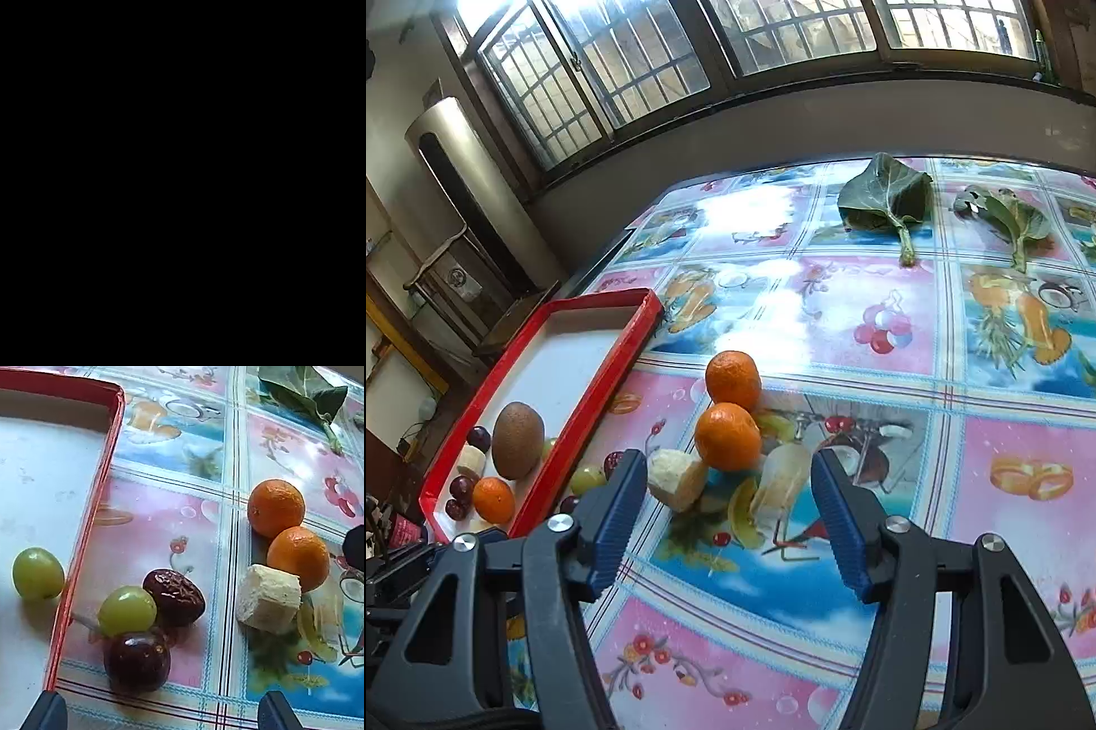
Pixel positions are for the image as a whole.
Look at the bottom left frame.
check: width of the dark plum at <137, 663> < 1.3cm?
no
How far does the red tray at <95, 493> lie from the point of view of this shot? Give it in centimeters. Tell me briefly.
17.2cm, roughly.
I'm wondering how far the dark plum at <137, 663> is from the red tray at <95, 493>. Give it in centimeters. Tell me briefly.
Estimated: 8.3cm.
